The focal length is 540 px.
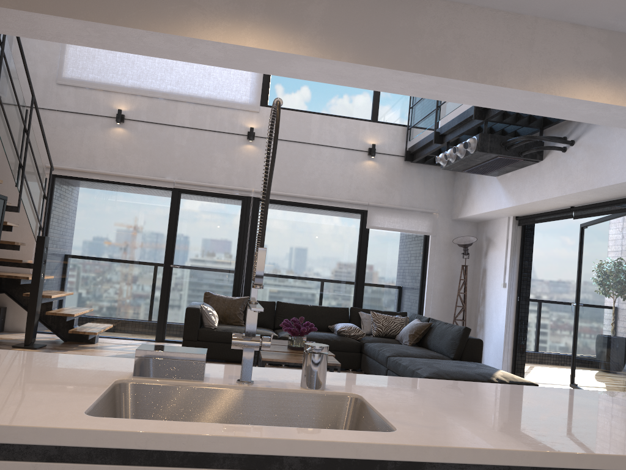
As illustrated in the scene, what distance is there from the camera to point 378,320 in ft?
22.1

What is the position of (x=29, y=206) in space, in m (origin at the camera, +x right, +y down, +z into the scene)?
(-2.96, -0.38, 5.65)

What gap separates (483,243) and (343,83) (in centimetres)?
495

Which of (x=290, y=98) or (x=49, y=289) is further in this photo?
(x=290, y=98)

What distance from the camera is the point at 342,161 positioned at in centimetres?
759

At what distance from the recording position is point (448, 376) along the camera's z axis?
439 cm

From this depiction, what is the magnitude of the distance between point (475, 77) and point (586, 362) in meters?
4.62

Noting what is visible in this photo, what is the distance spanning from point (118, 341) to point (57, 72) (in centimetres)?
356

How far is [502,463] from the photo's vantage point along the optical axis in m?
1.18

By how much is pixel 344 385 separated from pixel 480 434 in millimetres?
526

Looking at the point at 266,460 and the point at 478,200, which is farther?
the point at 478,200

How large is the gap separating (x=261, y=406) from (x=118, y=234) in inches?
239

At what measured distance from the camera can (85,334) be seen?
6.45 metres

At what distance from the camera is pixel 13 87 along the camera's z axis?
4.92 meters

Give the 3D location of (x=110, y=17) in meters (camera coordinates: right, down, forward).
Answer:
(-1.03, -1.15, 2.77)

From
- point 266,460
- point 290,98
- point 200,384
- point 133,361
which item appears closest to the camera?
point 266,460

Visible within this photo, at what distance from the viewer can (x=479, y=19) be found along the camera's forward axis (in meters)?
3.09

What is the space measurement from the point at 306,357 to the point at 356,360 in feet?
15.5

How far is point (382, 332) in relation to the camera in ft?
21.8

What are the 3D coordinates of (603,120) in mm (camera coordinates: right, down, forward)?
(1878, -790, 3501)

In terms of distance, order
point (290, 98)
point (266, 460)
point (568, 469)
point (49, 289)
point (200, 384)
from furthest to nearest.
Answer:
point (290, 98) → point (49, 289) → point (200, 384) → point (568, 469) → point (266, 460)

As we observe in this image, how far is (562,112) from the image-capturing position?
134 inches
